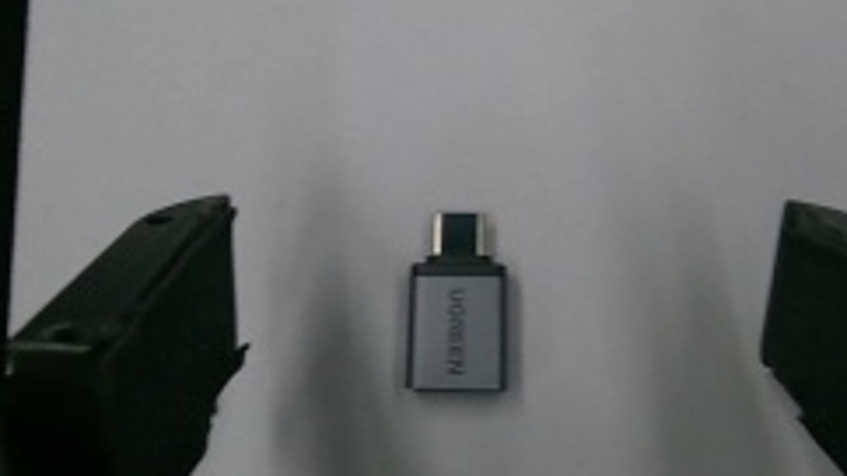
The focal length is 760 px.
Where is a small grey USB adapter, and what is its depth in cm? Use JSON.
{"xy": [456, 327], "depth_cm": 11.1}
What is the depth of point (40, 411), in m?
0.062
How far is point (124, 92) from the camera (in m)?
0.133
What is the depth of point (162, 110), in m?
0.132
